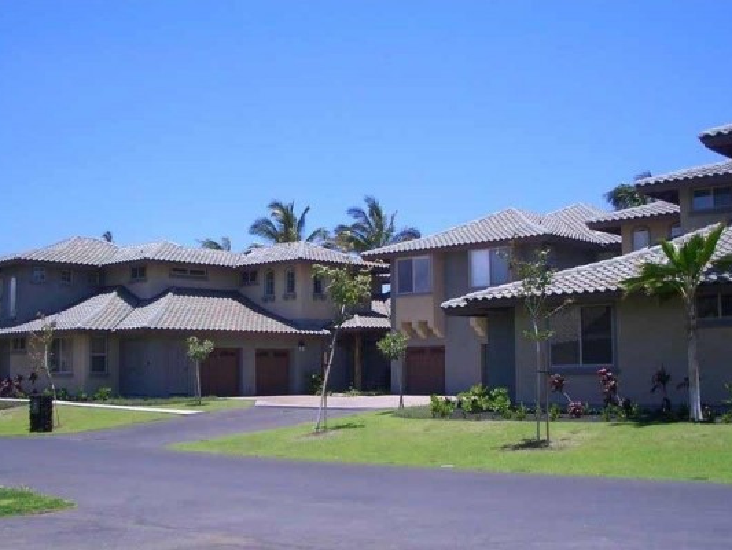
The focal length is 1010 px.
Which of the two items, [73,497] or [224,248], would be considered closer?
[73,497]

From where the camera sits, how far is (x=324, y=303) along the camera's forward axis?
164 ft

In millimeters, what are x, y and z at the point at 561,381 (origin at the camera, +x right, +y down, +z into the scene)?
(4905, 2677, 25553)

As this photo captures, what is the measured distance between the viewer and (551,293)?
1001 inches

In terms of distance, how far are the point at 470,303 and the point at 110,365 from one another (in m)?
23.7

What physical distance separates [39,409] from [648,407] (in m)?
20.1

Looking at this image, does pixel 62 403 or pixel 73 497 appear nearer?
pixel 73 497

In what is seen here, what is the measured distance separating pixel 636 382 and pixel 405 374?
20869 mm

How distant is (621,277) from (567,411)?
3590 millimetres

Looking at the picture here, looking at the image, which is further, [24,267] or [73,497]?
[24,267]

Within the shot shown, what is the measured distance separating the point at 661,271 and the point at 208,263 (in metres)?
30.9

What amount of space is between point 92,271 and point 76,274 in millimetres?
858

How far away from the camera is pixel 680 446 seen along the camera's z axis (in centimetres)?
1956

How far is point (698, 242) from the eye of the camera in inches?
863

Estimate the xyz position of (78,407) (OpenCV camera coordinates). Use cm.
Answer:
(-1106, 511, 3901)

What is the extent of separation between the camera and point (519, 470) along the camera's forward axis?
730 inches

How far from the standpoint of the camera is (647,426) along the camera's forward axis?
2176cm

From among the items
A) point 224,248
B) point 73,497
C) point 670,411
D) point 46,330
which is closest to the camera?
point 73,497

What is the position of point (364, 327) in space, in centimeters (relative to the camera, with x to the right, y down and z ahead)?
(-6, 246, 4725)

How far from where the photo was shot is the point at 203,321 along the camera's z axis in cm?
4510

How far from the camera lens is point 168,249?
49.9 metres

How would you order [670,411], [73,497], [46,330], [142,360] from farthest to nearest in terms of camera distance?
[142,360] > [46,330] > [670,411] > [73,497]

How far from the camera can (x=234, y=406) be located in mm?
37590
